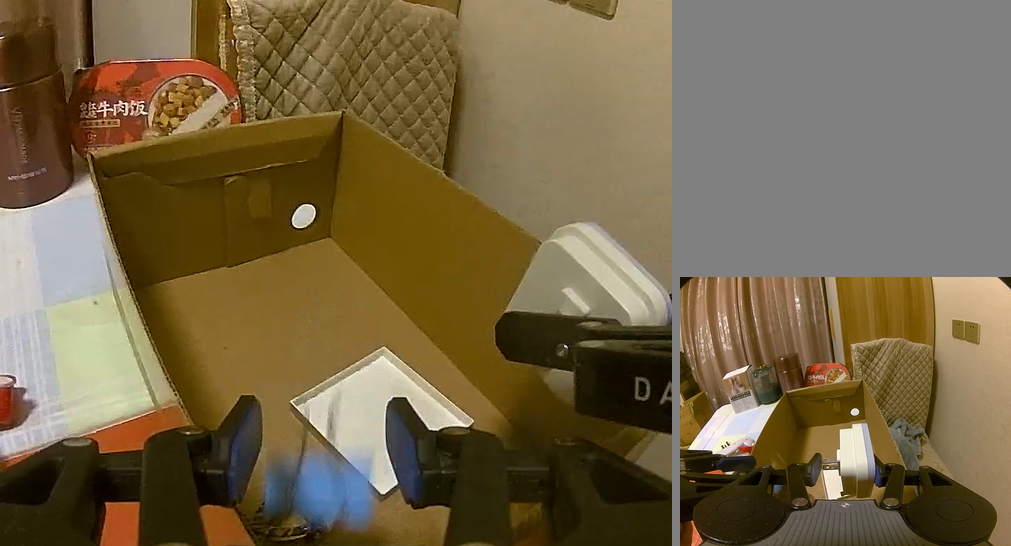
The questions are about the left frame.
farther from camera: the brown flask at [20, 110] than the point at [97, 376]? Yes.
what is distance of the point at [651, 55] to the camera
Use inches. About 23.9 inches.
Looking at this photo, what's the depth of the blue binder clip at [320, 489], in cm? About 29.0 centimetres.
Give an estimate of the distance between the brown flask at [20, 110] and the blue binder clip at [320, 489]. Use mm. About 456 millimetres.
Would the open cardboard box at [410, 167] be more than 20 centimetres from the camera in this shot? Yes.
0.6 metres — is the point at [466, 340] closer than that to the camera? Yes.
